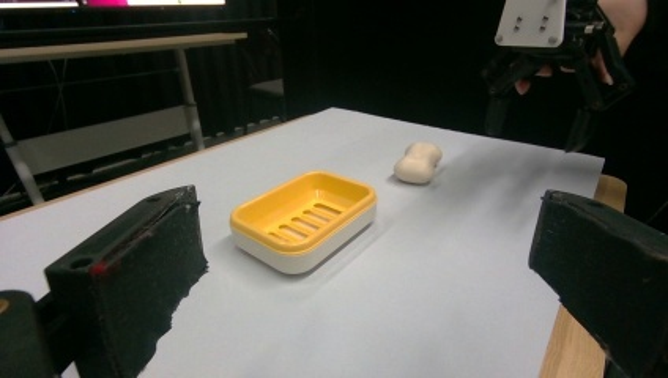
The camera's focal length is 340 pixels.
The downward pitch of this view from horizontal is 27 degrees.
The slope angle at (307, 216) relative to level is 0 degrees.
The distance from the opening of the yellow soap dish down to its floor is 2.6 cm.
